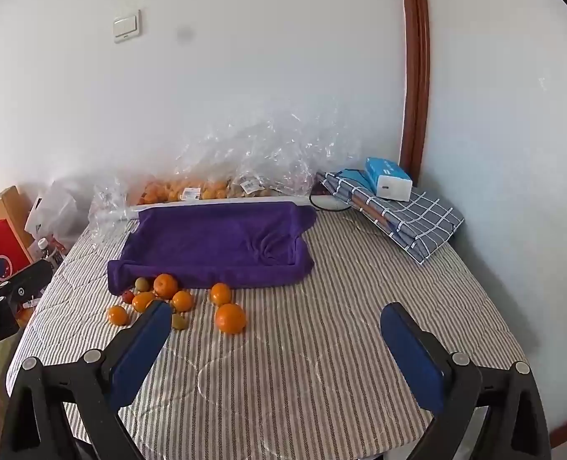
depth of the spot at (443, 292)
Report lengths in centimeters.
37.6 centimeters
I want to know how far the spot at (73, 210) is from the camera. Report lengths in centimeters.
59.5 centimeters
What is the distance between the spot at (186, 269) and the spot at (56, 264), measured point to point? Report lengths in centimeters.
46.1 centimeters
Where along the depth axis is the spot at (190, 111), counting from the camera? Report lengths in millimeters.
605 millimeters
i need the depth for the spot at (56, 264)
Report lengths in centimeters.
48.4 centimeters
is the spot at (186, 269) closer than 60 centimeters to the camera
Yes
